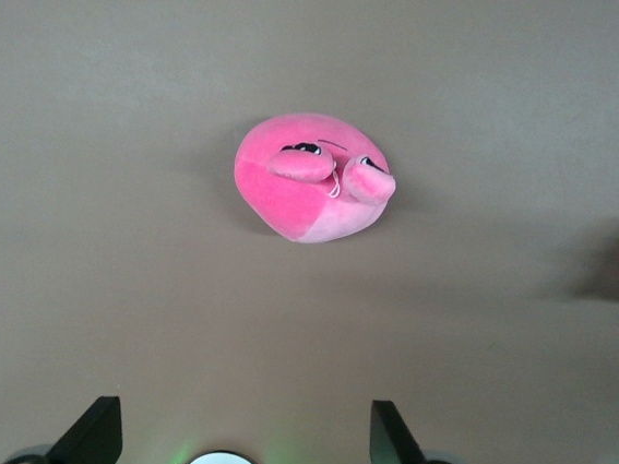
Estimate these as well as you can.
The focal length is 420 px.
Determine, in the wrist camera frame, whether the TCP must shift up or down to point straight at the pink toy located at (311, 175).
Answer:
up
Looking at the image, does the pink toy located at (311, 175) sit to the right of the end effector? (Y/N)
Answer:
Y
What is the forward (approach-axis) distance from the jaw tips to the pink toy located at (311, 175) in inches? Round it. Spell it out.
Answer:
nine inches
